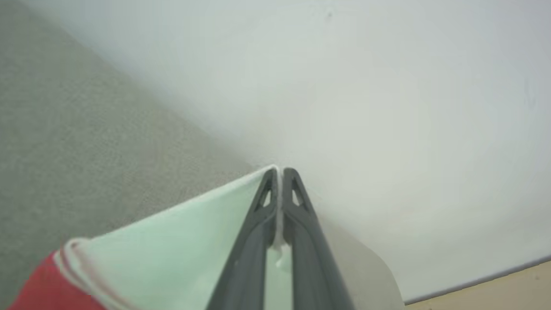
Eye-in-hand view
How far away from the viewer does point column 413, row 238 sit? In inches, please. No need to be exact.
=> 31 in
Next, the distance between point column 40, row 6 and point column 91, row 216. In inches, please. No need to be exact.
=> 15 in
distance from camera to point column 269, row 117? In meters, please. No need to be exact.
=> 0.49 m
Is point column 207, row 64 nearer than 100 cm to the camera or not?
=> yes
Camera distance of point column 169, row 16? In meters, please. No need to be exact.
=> 0.38 m
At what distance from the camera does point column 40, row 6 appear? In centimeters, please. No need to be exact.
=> 35 cm
